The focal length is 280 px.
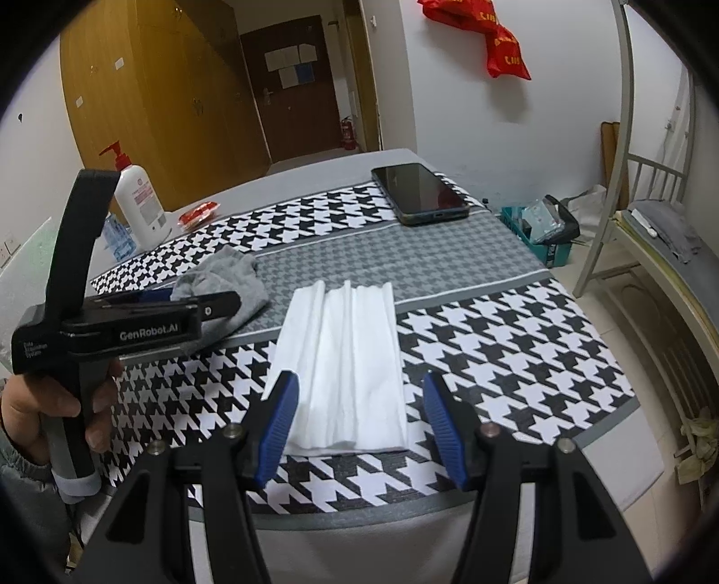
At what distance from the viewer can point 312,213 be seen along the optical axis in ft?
1.03

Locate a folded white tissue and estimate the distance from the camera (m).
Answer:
[346, 364], 0.158 m

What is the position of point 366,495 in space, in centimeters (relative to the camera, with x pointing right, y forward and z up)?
(0.3, 10.9, -9.1)

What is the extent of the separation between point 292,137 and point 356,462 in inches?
154.53

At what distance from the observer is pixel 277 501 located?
0.11 meters

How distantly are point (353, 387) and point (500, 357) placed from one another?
0.294 feet

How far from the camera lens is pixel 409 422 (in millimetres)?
133

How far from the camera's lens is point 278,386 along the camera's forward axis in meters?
0.10

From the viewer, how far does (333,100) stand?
2.85m

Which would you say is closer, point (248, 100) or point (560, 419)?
point (560, 419)

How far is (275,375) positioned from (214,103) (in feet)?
8.24

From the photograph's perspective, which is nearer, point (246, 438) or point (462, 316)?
point (246, 438)

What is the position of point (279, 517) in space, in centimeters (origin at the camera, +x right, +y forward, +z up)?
(-4.0, 10.3, -10.6)

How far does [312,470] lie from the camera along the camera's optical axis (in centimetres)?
12.1

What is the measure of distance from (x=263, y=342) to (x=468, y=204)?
0.23 metres

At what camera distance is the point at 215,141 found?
1662mm

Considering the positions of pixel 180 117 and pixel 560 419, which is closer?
pixel 560 419

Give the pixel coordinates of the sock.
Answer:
(225, 279)

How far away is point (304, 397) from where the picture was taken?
0.15 metres
